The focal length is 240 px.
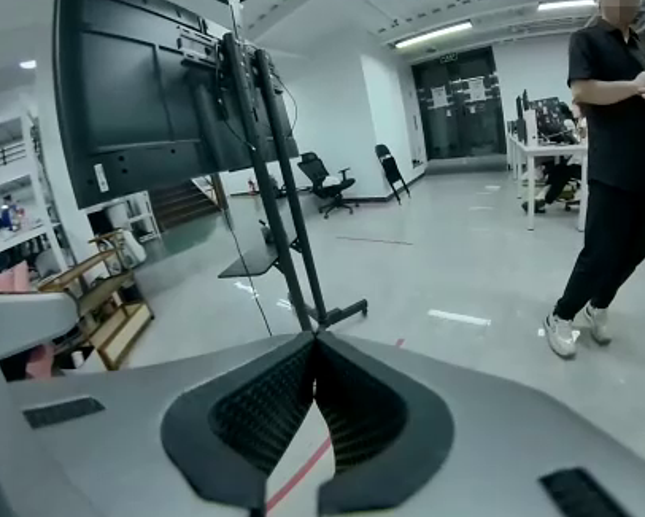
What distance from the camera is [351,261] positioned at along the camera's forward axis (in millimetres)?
2145

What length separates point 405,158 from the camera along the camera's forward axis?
4.145 m

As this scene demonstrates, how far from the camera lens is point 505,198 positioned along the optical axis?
8.931ft

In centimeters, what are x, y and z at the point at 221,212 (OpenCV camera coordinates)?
(-205.6, -89.0, 460.0)

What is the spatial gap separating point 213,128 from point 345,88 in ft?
10.949

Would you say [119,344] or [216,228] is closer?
[119,344]

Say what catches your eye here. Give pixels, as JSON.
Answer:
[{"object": "stand", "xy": [278, 196]}]

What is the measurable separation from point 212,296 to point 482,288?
2.084 m

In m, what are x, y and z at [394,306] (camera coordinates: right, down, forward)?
(0.449, 0.305, 1.494)

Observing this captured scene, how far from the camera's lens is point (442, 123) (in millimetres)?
4584

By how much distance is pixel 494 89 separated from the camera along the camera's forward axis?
358.6 centimetres

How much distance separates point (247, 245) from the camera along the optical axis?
2963 millimetres

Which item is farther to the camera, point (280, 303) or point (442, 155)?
point (442, 155)

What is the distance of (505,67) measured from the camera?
3.154 m

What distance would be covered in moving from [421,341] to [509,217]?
1.984 meters

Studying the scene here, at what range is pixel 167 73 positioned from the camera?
512 millimetres

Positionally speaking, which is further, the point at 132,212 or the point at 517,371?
the point at 132,212

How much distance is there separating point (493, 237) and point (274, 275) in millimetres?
2034
